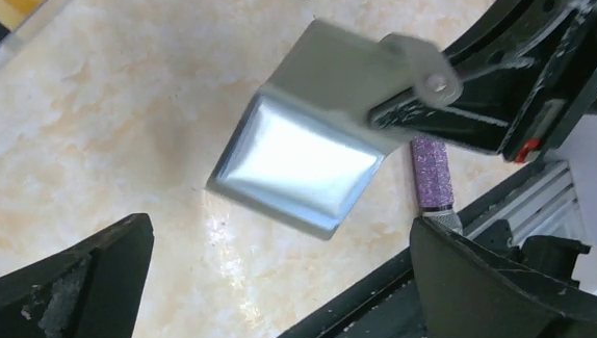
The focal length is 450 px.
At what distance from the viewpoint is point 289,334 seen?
0.478 meters

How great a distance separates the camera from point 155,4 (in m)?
0.410

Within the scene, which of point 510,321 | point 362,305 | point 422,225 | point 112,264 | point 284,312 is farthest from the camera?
point 362,305

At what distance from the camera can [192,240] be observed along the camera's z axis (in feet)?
1.380

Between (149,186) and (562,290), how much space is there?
0.363 m

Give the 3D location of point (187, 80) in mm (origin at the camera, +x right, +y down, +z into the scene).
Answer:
(-106, -84, 425)

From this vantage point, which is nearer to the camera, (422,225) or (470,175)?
(422,225)

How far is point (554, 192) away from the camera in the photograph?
2.559 ft

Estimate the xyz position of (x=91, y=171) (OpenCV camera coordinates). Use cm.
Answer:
(-17.7, 0.2, 37.2)

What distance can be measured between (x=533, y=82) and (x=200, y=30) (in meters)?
0.308

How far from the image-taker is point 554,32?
8.61 inches

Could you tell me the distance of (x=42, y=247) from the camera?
0.349m

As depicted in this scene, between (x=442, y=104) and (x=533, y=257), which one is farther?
(x=533, y=257)

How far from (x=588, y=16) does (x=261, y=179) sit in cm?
20.0

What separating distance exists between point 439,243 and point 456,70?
0.156 m

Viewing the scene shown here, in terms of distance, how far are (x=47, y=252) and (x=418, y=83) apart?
31.1cm

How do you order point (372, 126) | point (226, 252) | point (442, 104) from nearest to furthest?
point (442, 104), point (372, 126), point (226, 252)

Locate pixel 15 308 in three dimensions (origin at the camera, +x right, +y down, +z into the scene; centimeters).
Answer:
(-4.8, 2.3, 7.3)

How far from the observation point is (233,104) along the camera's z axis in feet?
1.478

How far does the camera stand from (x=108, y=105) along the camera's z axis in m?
0.383

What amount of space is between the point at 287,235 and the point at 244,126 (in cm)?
21.2

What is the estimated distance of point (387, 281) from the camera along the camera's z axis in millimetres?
561

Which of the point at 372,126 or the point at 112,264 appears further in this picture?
the point at 372,126
